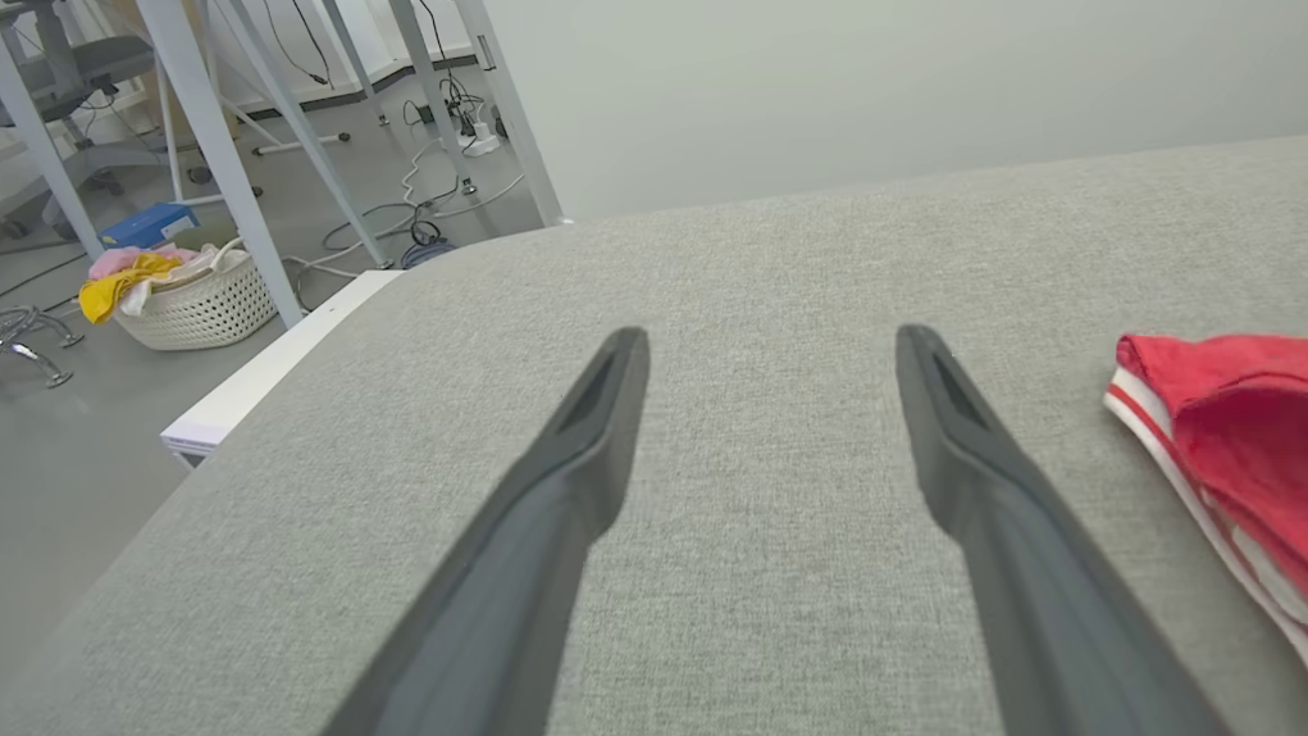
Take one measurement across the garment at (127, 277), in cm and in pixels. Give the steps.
Physical size ~ 16.7 cm
Endpoints: (83, 311), (159, 254)
Size in the image = sqrt((159 - 83)**2 + (311 - 254)**2) = 95 px
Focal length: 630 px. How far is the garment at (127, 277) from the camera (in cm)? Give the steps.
Depth = focal length * physical size / size in the image = 630 * 16.7 / 95 = 110.7 cm
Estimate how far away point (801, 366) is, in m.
0.274
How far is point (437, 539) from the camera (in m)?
0.239
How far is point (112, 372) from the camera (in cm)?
123.9
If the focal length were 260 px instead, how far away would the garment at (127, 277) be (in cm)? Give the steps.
Depth = focal length * physical size / size in the image = 260 * 16.7 / 95 = 45.7 cm
